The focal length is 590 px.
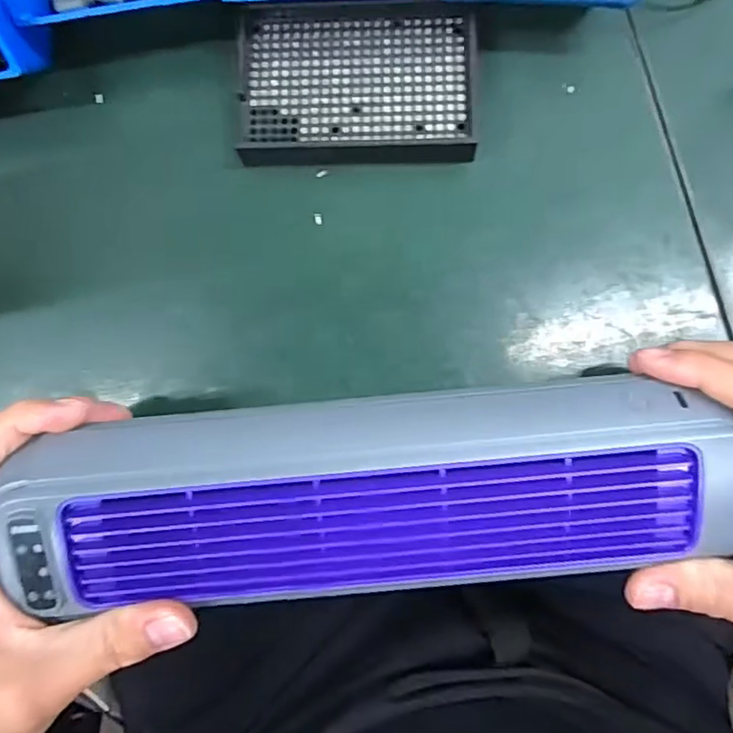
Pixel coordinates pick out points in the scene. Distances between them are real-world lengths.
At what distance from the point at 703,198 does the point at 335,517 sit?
271 mm

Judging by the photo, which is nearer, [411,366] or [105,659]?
[105,659]

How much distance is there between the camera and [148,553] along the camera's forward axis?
0.25 m

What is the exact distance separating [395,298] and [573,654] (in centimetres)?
29.2

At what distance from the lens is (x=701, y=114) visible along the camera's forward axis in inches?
13.21

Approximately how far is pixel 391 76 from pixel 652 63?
0.505ft

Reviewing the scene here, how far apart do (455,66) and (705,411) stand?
0.22 metres

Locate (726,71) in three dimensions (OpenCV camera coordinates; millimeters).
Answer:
(211, -174, 339)

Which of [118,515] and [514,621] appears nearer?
[118,515]

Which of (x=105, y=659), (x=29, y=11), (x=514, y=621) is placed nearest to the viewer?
(x=105, y=659)

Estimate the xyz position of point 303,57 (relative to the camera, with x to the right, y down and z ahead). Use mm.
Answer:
(-37, -183, 331)

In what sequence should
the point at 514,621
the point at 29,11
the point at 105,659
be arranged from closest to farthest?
the point at 105,659 < the point at 29,11 < the point at 514,621

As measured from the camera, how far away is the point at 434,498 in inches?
9.48

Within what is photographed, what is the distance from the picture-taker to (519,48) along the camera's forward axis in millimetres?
330

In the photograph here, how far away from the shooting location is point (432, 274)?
13.07 inches

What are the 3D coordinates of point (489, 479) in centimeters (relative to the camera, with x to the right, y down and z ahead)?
(4.8, 4.3, 24.1)

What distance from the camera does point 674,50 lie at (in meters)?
0.34

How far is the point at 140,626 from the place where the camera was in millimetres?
240

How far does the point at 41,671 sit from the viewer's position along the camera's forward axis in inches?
9.23

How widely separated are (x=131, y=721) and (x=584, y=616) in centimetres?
33.3

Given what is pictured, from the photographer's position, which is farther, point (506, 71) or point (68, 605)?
point (506, 71)

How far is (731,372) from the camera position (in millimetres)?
232

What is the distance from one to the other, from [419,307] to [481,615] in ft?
0.72
